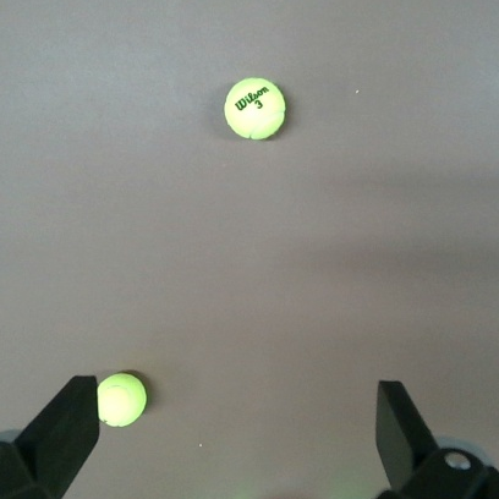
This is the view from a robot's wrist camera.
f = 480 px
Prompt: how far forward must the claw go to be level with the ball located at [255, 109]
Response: approx. 371 millimetres

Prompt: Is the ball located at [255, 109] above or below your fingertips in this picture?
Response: above

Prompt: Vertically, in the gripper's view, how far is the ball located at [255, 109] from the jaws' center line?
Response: 160 millimetres up

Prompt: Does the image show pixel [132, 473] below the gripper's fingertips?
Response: yes

